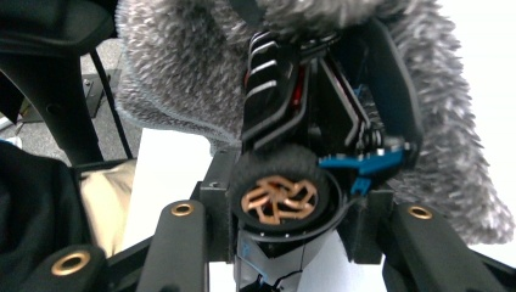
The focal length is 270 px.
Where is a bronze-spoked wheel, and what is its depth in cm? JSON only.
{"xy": [278, 189], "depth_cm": 7.0}
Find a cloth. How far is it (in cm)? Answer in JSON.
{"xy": [106, 184], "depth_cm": 30.8}
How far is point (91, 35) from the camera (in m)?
0.294
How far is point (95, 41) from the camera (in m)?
0.300
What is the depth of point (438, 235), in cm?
6.0
